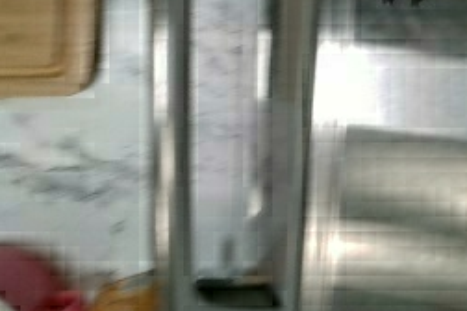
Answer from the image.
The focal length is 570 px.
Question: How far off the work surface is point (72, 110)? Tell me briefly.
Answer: Its height is 0.0 centimetres.

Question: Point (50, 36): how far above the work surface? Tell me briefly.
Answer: It's 1.9 centimetres up.

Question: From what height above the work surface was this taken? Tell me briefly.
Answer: It's 43.6 centimetres up.

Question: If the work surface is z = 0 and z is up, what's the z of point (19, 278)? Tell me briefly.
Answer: Its height is 3.2 centimetres.

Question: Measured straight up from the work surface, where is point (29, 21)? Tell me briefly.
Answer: It's 2.0 centimetres up.

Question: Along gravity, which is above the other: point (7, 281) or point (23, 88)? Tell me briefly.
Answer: Point (7, 281) is higher.

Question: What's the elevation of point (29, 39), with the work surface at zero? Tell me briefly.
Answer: Its height is 1.9 centimetres.

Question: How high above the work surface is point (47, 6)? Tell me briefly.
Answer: Its height is 2.0 centimetres.

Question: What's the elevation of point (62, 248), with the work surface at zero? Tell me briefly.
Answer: It's 0.0 centimetres up.

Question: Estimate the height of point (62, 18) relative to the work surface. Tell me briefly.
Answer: Its height is 1.7 centimetres.

